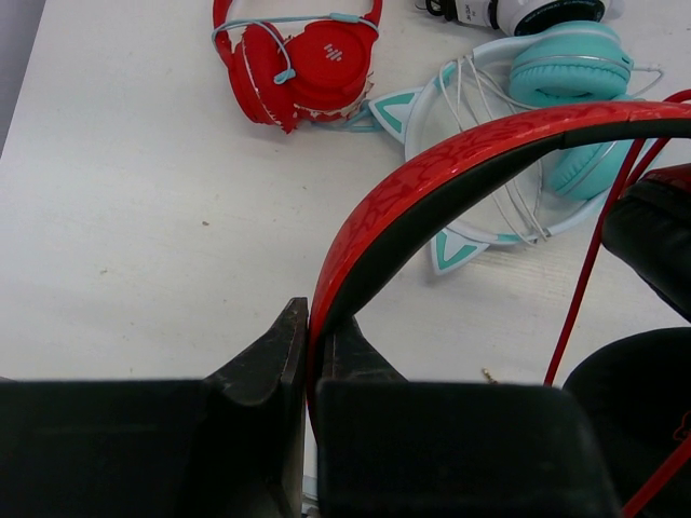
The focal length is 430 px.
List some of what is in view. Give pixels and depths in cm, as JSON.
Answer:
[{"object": "black ear cup", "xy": [648, 232], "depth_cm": 11.9}]

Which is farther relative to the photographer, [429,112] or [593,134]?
[429,112]

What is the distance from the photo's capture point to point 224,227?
0.42 m

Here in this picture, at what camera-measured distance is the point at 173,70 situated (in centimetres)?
44.2

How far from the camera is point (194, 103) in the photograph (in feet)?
1.43

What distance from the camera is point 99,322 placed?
17.02 inches

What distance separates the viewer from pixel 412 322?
39.4 cm

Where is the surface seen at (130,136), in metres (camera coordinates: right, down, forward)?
(-0.218, -0.133, 0.443)

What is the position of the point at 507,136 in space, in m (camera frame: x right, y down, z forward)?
(0.040, -0.030, 0.099)

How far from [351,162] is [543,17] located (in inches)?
7.73

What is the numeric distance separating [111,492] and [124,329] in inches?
17.68

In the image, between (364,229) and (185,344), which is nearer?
(364,229)

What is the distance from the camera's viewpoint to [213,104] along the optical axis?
17.09 inches

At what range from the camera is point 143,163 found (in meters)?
0.44

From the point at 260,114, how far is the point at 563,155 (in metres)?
0.26

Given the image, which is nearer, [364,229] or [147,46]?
[364,229]

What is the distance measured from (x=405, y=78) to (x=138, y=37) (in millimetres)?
289

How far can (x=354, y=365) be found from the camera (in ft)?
0.29
